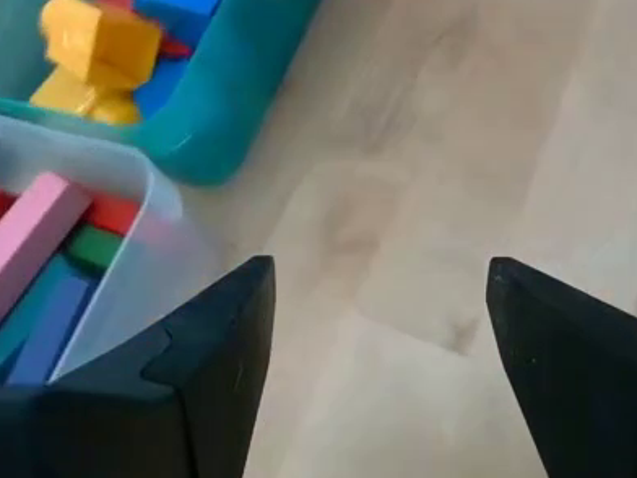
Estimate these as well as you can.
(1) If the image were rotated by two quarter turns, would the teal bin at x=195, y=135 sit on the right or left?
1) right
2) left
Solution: 1
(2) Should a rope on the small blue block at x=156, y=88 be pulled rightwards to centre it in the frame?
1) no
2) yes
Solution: 2
